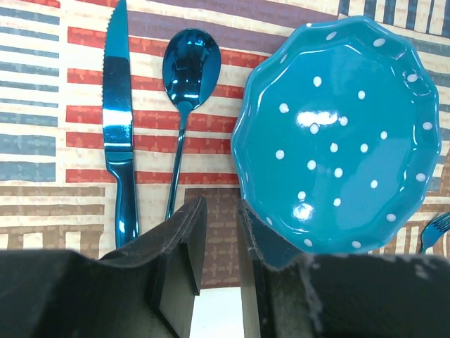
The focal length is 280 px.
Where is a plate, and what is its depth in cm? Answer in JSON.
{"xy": [336, 137], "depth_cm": 23.7}
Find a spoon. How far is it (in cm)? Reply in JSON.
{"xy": [191, 63], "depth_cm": 17.9}
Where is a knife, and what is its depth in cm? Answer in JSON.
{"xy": [117, 109], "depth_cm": 19.2}
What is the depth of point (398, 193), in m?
0.26
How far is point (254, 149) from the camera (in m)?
0.22
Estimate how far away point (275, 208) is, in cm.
23.2
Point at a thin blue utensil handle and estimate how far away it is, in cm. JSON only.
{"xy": [119, 162], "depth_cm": 19.6}
